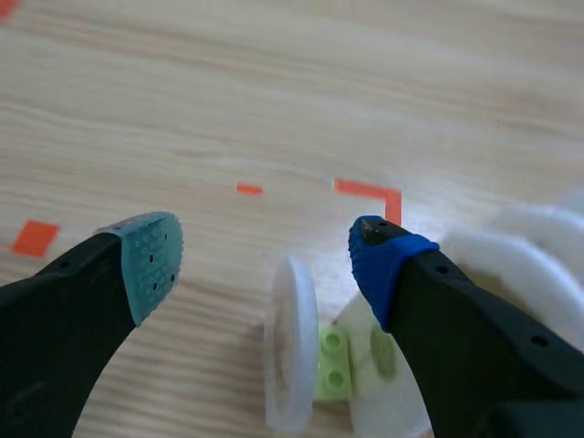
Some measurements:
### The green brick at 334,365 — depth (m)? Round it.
About 0.17 meters.

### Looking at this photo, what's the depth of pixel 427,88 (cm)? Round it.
About 28 centimeters.

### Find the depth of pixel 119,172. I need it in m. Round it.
About 0.22 meters.

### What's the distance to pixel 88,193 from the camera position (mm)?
About 208 millimeters.

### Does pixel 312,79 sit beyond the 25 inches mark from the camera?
No.

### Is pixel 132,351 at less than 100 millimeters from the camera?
No.

